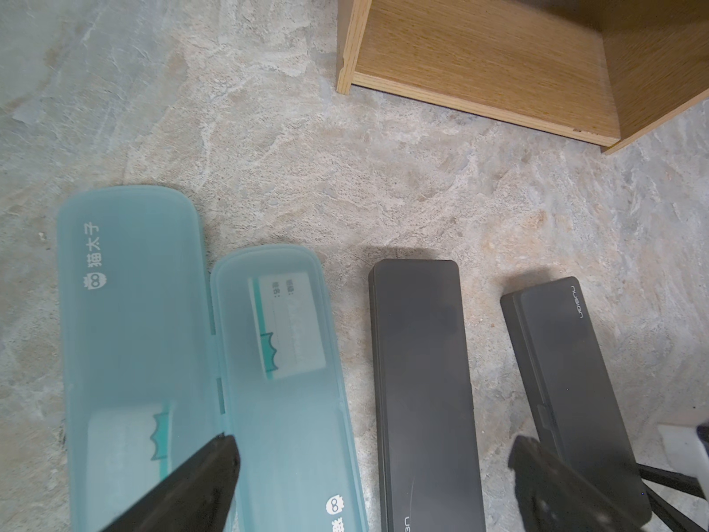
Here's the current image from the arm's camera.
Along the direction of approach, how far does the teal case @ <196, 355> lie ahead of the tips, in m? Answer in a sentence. Only counting the approach direction, the teal case @ <196, 355> is forward of the fingertip plane by 0.079 m.
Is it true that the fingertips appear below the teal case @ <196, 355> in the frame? Yes.
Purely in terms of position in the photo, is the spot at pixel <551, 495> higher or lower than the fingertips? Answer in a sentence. In the photo, the spot at pixel <551, 495> appears lower than the fingertips.
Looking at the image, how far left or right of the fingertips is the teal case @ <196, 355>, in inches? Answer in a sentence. Lining my fingers up with the teal case @ <196, 355> takes a sideways move of 4.3 in to the left.
